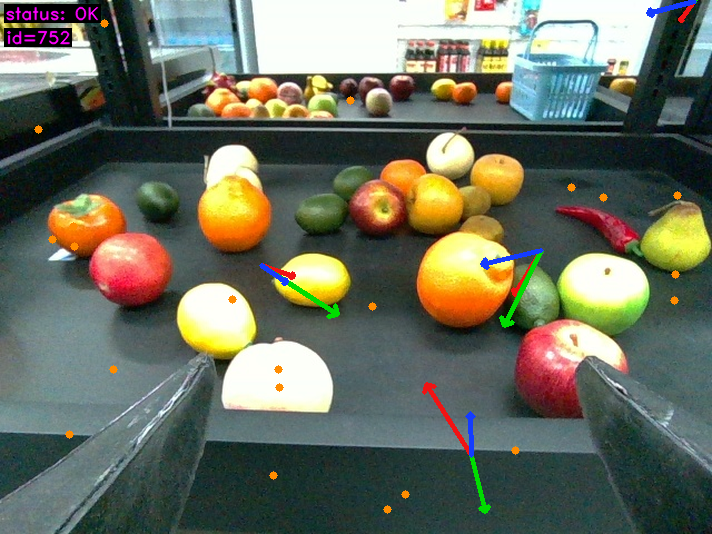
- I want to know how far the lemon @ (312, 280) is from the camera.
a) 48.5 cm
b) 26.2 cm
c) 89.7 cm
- a
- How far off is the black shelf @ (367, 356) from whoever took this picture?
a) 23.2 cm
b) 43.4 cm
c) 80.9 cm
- b
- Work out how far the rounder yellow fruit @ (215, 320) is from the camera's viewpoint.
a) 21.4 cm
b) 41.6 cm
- b
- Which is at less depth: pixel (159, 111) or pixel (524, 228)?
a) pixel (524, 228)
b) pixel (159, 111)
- a
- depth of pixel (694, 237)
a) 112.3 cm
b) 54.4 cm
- b
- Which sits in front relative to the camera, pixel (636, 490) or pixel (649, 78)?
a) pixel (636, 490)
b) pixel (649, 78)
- a
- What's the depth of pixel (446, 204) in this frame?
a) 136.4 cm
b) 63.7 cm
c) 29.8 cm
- b
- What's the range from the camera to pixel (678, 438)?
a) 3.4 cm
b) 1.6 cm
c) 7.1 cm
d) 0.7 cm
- c
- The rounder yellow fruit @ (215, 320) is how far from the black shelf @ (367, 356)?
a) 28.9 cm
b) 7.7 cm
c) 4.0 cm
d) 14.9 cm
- d
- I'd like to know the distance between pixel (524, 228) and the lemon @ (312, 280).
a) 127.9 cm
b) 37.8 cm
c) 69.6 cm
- b
